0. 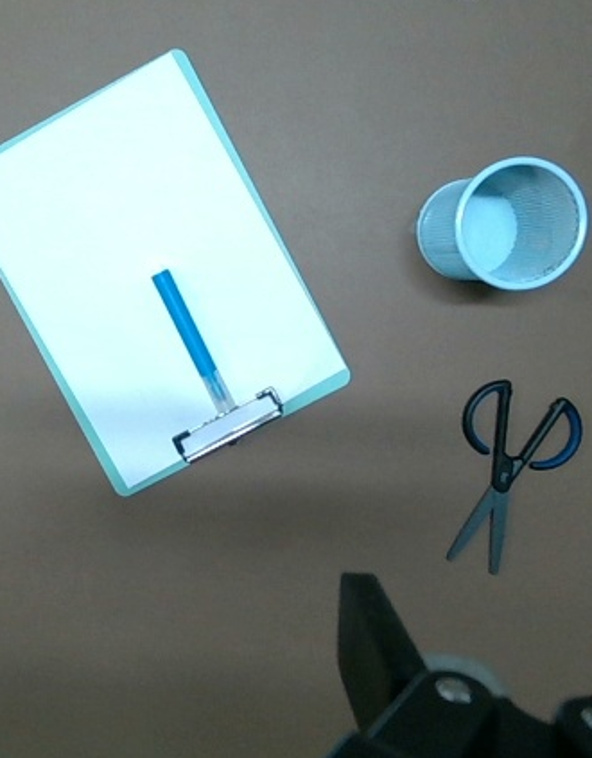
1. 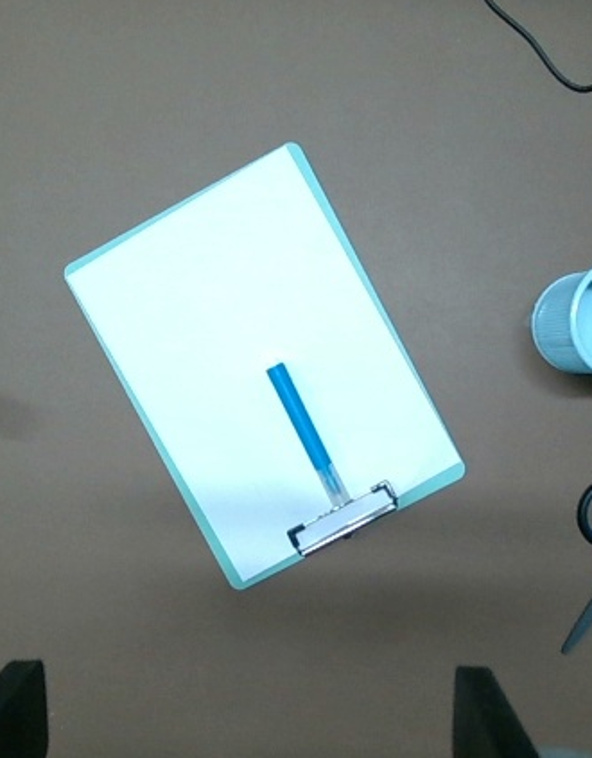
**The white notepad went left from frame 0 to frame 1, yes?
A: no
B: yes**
A

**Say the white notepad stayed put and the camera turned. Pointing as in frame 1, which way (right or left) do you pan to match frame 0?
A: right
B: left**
A

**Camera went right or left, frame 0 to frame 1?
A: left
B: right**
A

